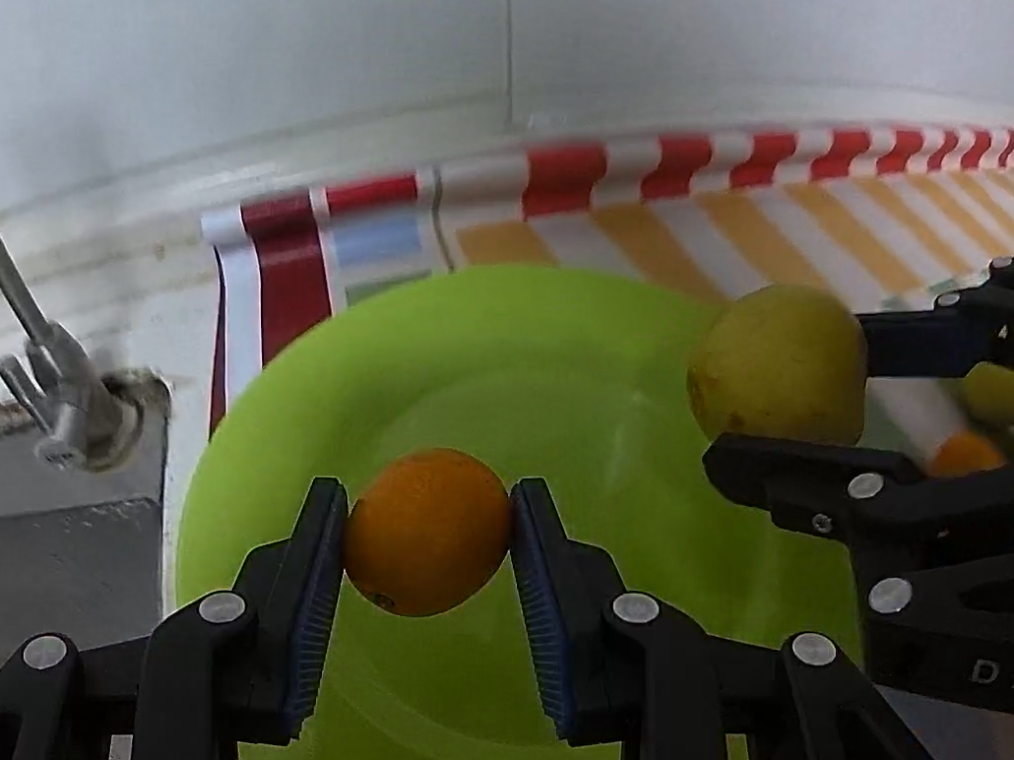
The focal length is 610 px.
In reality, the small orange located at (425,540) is 3.4 cm wide.
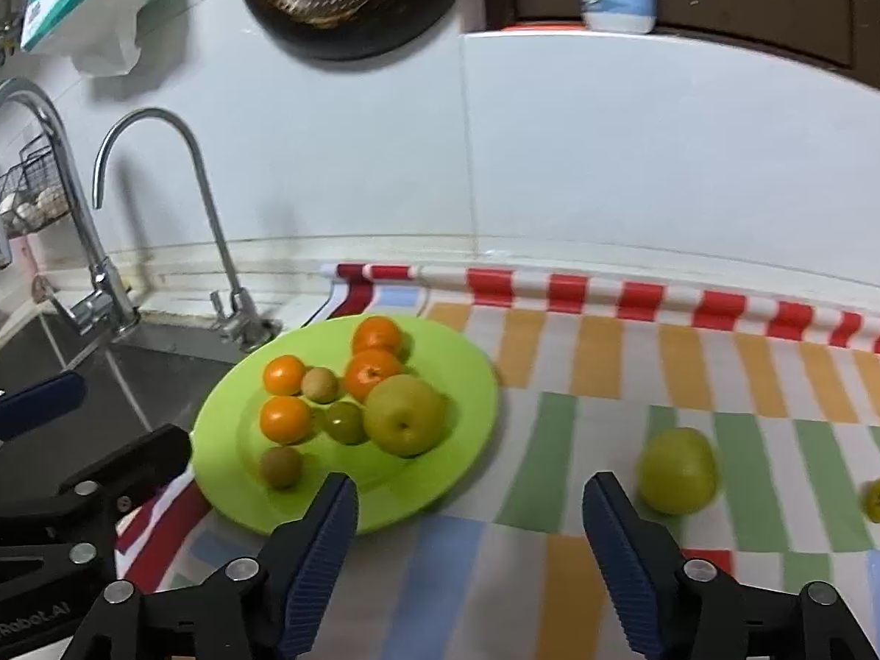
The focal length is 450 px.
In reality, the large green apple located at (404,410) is 4.9 cm wide.
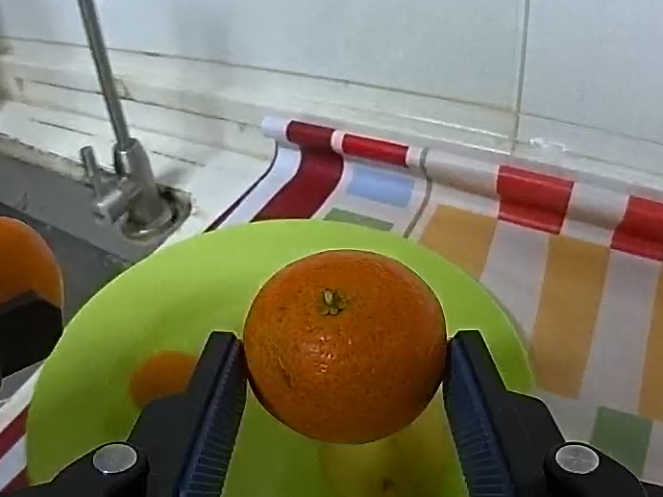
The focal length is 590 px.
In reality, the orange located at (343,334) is 4.0 cm wide.
